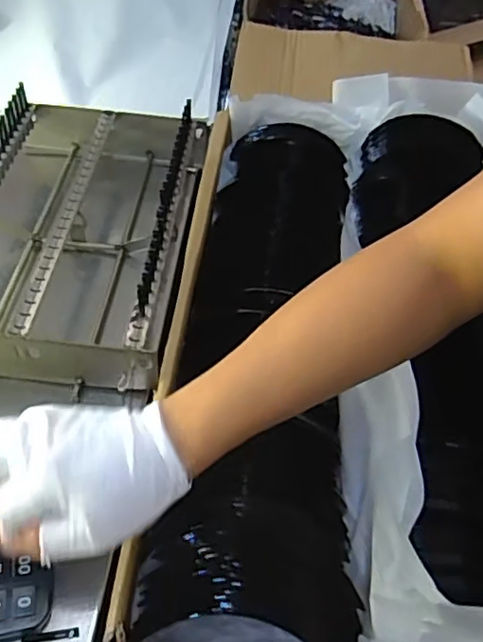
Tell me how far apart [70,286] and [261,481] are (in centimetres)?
29.7

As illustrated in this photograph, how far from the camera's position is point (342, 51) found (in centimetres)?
79.0

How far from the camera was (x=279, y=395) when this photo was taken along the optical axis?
37.2cm

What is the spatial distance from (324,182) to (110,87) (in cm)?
29.5

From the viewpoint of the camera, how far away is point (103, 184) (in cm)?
66.6

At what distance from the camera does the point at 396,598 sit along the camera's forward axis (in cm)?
36.2

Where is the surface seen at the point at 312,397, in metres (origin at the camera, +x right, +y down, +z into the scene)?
(0.043, 0.047, 0.382)

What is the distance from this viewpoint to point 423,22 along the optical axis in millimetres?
1037

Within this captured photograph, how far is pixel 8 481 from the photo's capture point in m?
0.342

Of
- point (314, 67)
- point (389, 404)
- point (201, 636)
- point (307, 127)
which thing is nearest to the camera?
point (201, 636)

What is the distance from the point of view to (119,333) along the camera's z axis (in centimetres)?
58.2

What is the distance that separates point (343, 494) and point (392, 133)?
0.407 metres

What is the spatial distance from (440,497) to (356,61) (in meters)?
0.589

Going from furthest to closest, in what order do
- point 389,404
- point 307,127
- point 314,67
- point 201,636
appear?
point 314,67
point 307,127
point 389,404
point 201,636

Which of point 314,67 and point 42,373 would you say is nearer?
point 42,373

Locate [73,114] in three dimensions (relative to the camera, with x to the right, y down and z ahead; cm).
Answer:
(-18.2, -22.5, 62.7)

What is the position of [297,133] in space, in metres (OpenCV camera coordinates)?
(0.066, -0.225, 0.705)

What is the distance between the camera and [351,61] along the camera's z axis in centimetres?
79.6

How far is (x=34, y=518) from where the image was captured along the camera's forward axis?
0.338 meters

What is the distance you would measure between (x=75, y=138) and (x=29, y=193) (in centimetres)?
10.5

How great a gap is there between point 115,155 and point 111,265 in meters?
0.136
